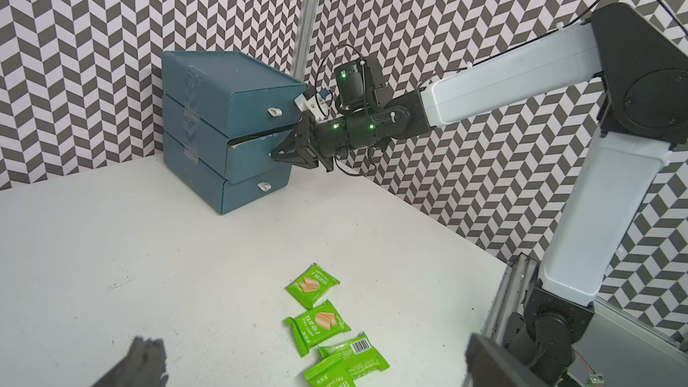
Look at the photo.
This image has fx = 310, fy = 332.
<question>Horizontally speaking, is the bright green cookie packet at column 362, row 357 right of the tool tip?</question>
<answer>yes</answer>
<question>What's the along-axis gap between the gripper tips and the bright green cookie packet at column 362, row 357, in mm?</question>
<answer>Something like 203 millimeters.</answer>
